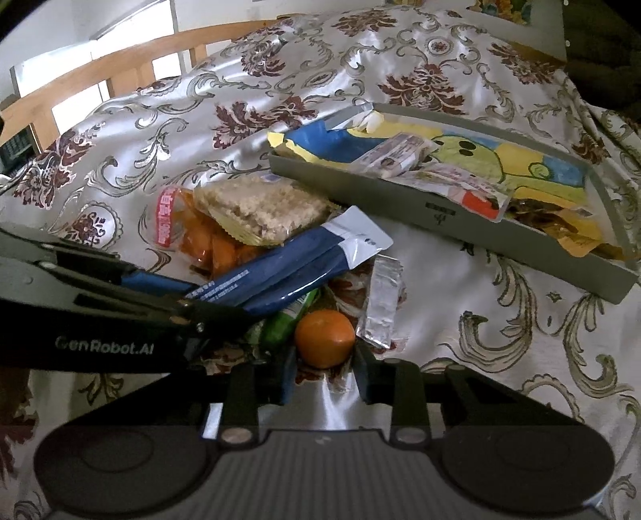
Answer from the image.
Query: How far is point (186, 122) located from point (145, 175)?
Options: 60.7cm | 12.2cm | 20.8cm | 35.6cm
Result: 12.2cm
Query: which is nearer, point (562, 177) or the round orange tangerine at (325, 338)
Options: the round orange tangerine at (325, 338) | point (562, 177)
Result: the round orange tangerine at (325, 338)
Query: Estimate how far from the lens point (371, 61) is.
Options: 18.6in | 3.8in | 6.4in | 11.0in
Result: 18.6in
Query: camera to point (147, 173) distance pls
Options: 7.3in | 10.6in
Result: 10.6in
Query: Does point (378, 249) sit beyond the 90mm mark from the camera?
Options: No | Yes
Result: Yes
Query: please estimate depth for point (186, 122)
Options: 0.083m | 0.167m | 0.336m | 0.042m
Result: 0.336m
